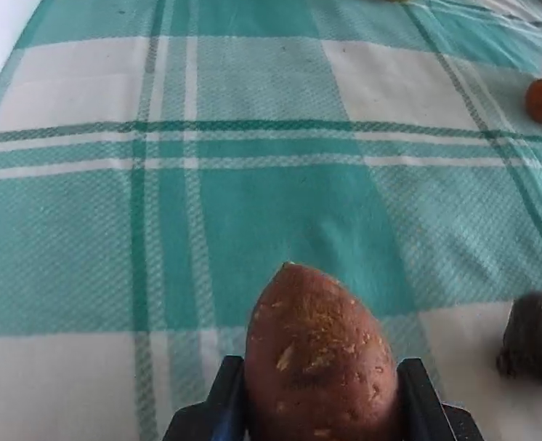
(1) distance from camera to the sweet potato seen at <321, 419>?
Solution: 8.8 cm
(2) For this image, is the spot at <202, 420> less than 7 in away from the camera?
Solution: yep
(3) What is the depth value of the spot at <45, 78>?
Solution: 20.7 cm
